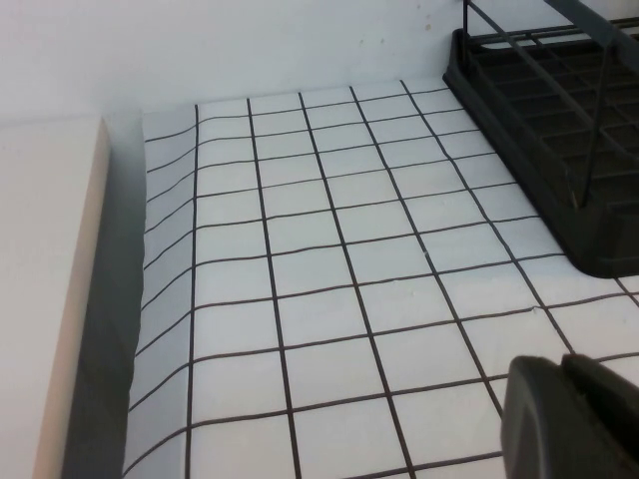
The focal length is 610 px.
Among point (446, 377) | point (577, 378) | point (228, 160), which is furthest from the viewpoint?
point (228, 160)

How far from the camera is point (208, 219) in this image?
47.7 centimetres

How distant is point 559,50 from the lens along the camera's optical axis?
617 mm

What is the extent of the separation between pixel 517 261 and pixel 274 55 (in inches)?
12.79

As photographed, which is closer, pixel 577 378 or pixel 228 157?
pixel 577 378

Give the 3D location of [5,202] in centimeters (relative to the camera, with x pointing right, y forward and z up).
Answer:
(-26.3, 51.0, 3.6)

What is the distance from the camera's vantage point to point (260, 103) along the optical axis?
2.057 ft

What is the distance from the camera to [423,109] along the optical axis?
59.7cm

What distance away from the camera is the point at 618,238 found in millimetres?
393

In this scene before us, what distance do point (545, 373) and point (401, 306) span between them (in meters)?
0.29

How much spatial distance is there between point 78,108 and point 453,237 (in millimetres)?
398

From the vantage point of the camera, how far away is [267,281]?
416 mm

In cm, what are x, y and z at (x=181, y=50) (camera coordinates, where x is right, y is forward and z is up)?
(-13.4, 58.5, 18.7)

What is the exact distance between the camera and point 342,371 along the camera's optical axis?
354 millimetres

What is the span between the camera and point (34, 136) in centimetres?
59.7

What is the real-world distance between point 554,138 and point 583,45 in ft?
0.57

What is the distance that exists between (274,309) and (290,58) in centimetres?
30.9

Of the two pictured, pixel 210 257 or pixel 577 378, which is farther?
pixel 210 257

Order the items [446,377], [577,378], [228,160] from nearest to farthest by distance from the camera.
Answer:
[577,378], [446,377], [228,160]

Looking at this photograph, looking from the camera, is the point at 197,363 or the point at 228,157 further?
the point at 228,157

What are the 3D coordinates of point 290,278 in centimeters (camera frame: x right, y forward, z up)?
(-2.2, 41.8, -2.3)

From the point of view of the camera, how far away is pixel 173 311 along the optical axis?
40.1cm

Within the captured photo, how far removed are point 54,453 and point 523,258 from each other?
317mm
